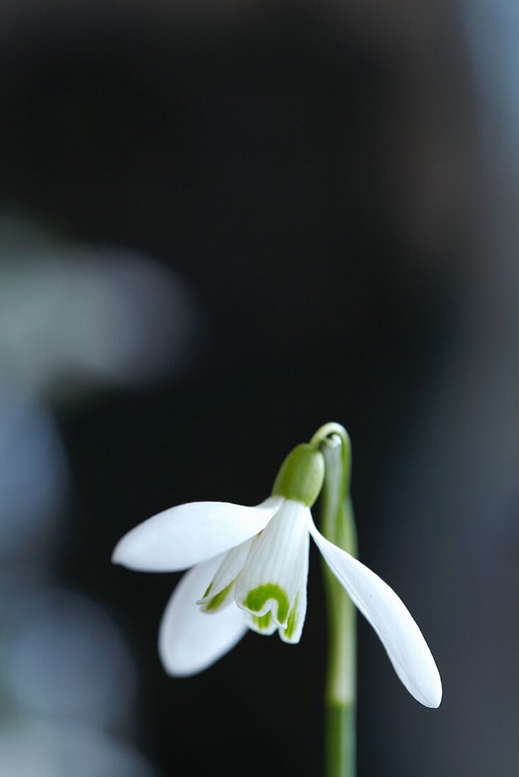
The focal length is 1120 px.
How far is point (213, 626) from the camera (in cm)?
13.1
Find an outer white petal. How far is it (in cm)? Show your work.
Pixel: (387, 621)
Opposite edges: (310, 518), (440, 701)
Span in pixels = sqrt((440 - 310)^2 + (701 - 518)^2) = 224 px
Real span ≈ 2.1 cm
Distance from the camera = focal length * real span / span in pixels = 1120 * 2.1 / 224 = 10.5 cm
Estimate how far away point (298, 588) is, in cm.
11.2
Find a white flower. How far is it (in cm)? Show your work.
Pixel: (264, 578)
Opposite edges: (124, 536), (420, 631)
Span in pixels = sqrt((420 - 124)^2 + (631 - 536)^2) = 311 px
Real span ≈ 3.1 cm
Distance from the camera = focal length * real span / span in pixels = 1120 * 3.1 / 311 = 11.2 cm
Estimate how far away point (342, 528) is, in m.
0.116
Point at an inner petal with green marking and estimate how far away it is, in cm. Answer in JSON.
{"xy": [269, 601], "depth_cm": 11.1}
